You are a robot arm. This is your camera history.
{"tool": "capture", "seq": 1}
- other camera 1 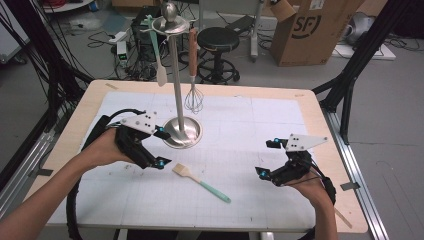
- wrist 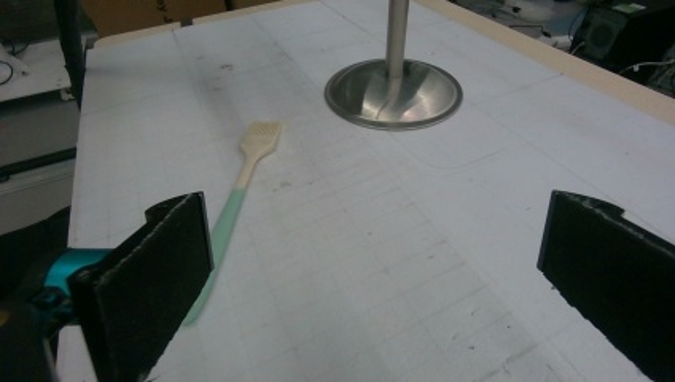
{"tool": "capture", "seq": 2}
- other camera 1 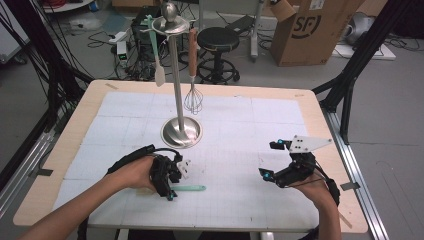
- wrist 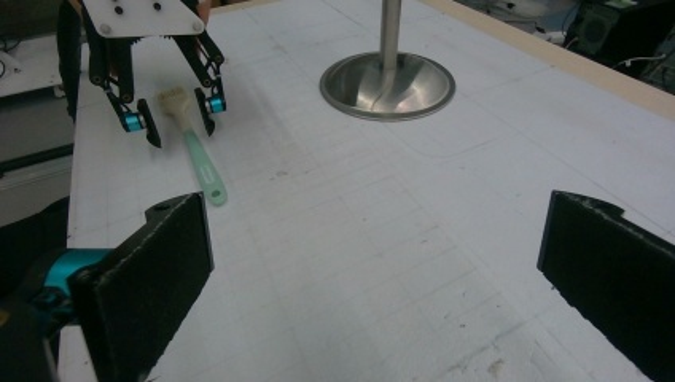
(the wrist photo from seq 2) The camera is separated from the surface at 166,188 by 0.28 m.
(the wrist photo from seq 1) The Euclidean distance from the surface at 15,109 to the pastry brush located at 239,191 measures 2.00 m.
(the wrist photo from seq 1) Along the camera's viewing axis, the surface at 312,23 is 0.53 m out.
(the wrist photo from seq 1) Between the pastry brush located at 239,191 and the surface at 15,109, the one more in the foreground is the pastry brush located at 239,191.
